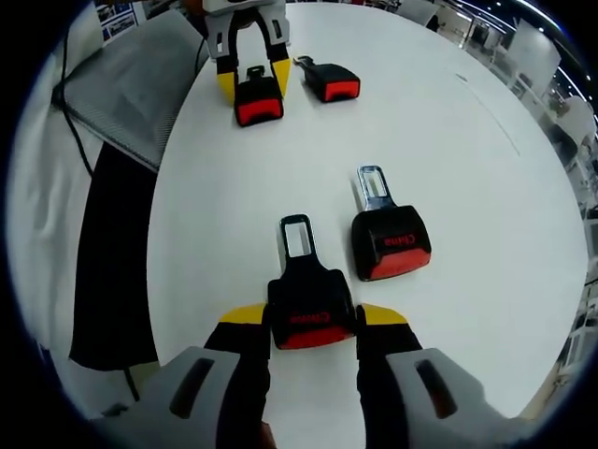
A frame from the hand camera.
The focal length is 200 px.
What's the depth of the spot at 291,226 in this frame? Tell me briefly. Around 0.149 metres.
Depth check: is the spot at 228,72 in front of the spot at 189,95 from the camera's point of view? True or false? True
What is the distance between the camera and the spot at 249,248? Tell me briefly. Somewhere near 0.149 metres.
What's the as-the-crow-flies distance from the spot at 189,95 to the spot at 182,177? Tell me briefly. 0.190 metres
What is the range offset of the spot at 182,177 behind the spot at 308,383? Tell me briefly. By about 0.066 metres.
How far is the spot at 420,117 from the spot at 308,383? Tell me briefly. About 0.332 metres, straight-line.
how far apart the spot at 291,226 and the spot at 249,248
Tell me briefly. Approximately 0.038 metres.
